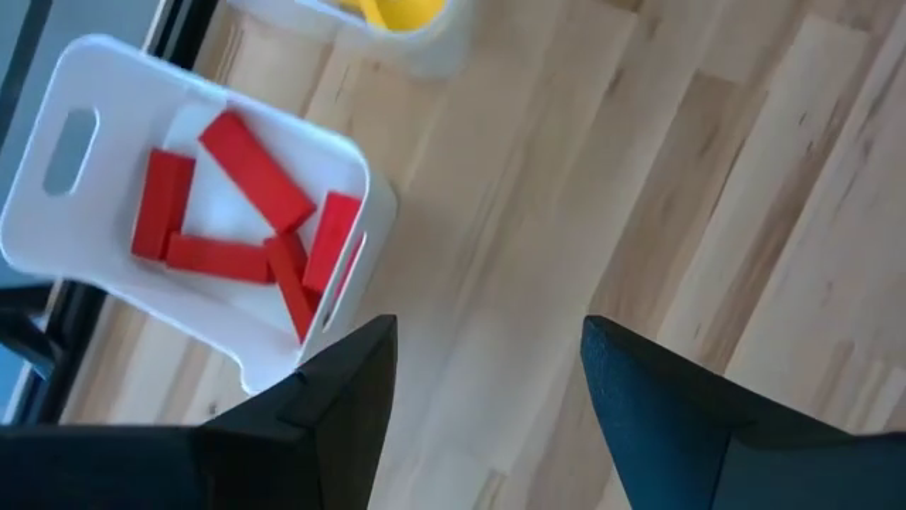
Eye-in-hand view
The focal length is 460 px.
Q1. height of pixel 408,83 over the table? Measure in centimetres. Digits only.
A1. 0.0

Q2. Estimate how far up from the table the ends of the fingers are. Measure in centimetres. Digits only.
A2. 18.5

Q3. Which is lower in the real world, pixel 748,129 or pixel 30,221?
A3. pixel 748,129

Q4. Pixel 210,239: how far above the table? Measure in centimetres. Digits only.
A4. 1.7

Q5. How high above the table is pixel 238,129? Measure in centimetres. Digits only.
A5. 1.6

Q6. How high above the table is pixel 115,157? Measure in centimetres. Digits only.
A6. 3.5

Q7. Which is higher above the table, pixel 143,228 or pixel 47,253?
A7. pixel 47,253

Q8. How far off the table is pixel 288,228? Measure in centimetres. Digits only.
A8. 1.7

